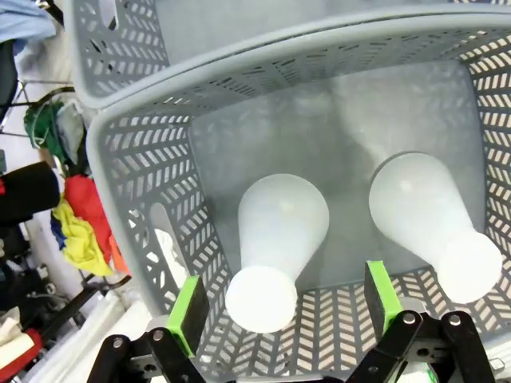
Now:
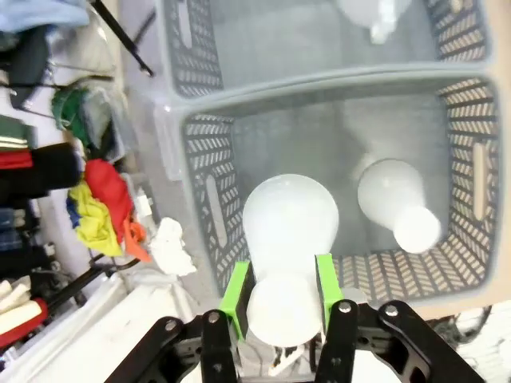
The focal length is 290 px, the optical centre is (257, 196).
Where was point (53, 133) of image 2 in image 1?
[30, 153]
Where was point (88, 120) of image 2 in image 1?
[62, 135]
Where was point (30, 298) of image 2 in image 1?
[21, 331]
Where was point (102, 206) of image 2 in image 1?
[86, 224]
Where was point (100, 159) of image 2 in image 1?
[79, 175]
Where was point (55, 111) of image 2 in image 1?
[28, 129]
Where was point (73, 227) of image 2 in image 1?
[60, 249]
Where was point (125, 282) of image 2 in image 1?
[121, 299]
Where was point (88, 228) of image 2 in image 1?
[74, 249]
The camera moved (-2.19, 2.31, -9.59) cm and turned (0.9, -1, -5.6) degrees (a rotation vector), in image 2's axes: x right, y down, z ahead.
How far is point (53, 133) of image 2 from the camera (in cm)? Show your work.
In image 1: (30, 153)
Lens distortion: too large to triangulate
Estimated depth ≈ 147.5 cm
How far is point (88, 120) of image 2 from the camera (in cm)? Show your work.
In image 1: (62, 135)
Lens distortion: too large to triangulate
Estimated depth ≈ 126.4 cm
